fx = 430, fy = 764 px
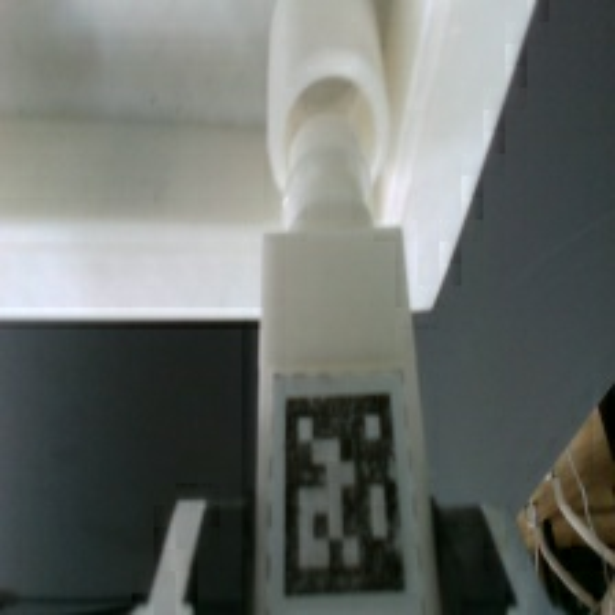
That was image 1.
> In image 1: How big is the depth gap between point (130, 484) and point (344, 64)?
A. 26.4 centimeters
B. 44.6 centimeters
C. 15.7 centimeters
C. 15.7 centimeters
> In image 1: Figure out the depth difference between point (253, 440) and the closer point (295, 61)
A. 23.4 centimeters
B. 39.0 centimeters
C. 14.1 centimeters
C. 14.1 centimeters
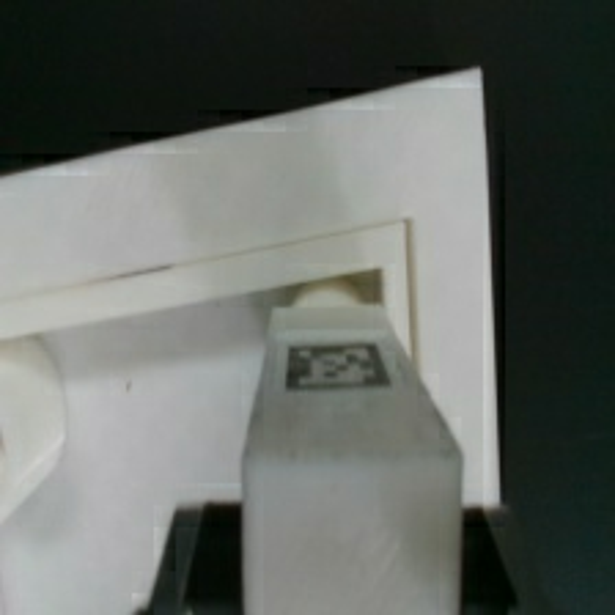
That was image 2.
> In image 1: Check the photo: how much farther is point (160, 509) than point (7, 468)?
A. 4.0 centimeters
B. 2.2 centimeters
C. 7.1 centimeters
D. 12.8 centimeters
A. 4.0 centimeters
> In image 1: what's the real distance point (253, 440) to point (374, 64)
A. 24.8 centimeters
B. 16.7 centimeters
B. 16.7 centimeters
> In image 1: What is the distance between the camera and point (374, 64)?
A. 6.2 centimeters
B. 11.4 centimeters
B. 11.4 centimeters
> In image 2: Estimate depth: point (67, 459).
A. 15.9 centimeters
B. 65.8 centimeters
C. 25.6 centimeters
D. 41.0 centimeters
A. 15.9 centimeters
